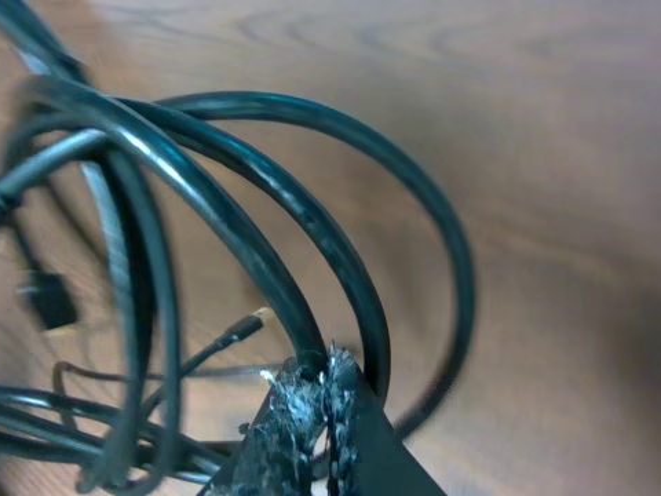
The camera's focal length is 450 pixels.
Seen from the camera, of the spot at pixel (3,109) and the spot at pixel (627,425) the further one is the spot at pixel (3,109).
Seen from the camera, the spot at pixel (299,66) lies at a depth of 23 inches.
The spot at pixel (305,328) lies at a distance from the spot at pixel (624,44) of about 21 inches.
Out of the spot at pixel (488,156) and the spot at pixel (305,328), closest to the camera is the spot at pixel (305,328).
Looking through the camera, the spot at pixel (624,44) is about 18 inches away.
